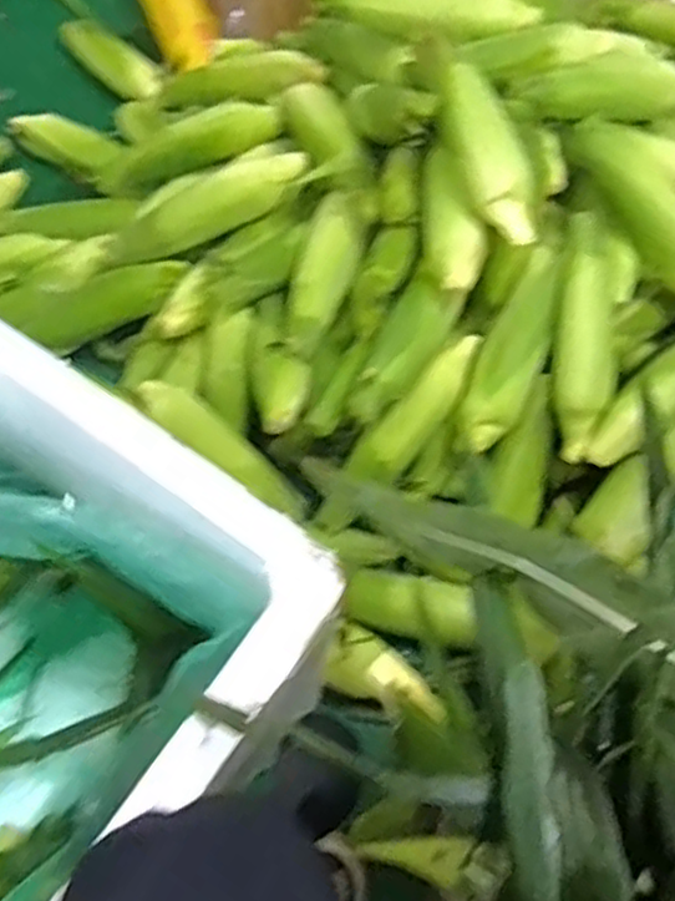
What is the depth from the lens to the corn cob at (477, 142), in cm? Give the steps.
Edges: (435, 36), (530, 244)
Physical size across the line of sight ≈ 21.4 cm
Apparent size = √((530 - 435)² + (244 - 36)²) = 229 px
Focal length ≈ 830 px
Distance = focal length · physical size / apparent size = 830 · 21.4 / 229 = 77.6 cm
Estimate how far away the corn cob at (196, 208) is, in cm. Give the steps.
Edges: (108, 258), (307, 159)
Physical size across the line of sight ≈ 24.7 cm
Apparent size = √((307 - 108)² + (258 - 159)²) = 222 px
Distance = focal length · physical size / apparent size = 830 · 24.7 / 222 = 92.3 cm
